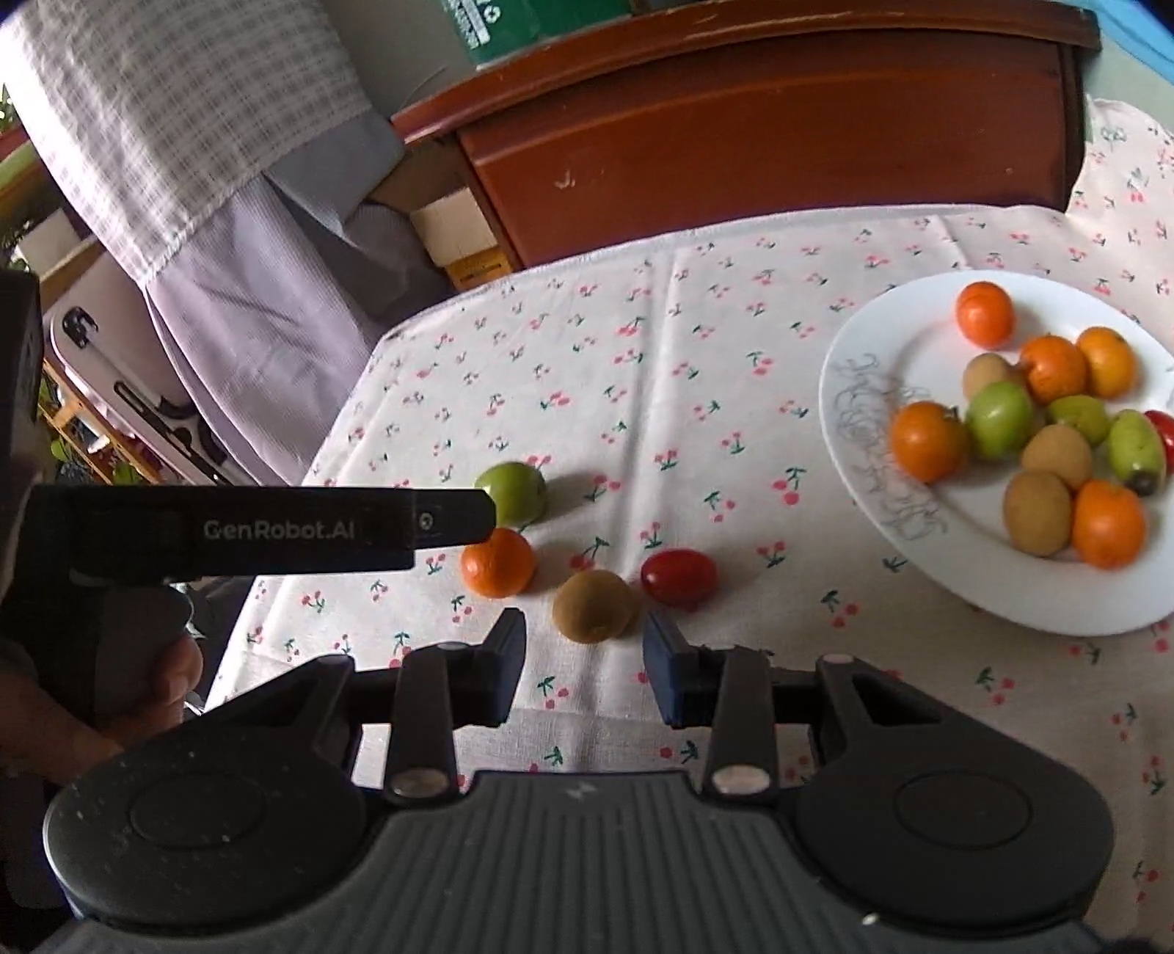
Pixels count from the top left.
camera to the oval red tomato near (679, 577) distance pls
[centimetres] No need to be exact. 19
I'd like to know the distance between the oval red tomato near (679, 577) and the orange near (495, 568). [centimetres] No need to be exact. 7
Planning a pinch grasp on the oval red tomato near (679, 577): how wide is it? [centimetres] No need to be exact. 3
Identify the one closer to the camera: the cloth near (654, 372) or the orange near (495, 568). orange
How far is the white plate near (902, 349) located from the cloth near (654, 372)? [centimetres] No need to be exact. 13
